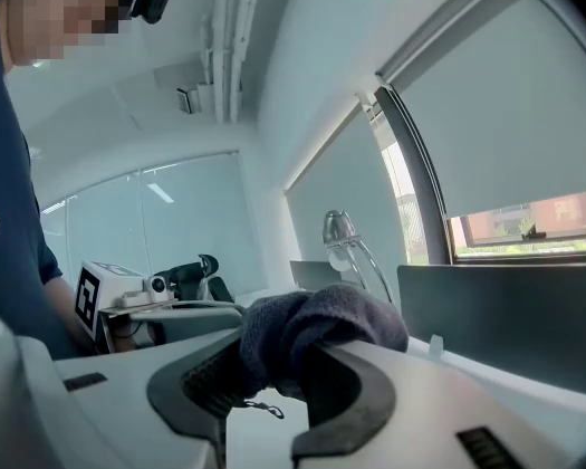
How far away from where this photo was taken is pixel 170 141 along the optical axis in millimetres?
1558

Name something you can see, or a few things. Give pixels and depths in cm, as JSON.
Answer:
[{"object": "cloth", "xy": [318, 318], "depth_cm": 8.1}, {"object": "lamp", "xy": [342, 230], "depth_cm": 26.4}]

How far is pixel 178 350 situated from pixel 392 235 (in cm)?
80.5

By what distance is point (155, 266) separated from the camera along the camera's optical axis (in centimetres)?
138.6

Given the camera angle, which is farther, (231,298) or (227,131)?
(227,131)

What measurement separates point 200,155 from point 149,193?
0.705 metres

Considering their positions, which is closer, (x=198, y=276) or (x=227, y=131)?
(x=198, y=276)

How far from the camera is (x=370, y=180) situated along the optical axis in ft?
2.496

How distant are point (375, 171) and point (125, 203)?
2.275 metres

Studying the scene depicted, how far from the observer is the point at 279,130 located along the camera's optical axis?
135.0cm

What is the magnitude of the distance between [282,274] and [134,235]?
167.6cm

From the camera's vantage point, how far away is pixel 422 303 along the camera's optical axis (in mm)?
386

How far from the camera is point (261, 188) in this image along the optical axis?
183.1cm

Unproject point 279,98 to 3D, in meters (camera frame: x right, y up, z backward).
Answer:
(-0.091, 1.139, -1.220)

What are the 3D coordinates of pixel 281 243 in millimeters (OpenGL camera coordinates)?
(-121, -102, -1824)

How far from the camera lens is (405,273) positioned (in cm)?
43.8

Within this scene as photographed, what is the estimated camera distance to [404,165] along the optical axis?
658mm

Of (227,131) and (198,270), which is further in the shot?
(227,131)
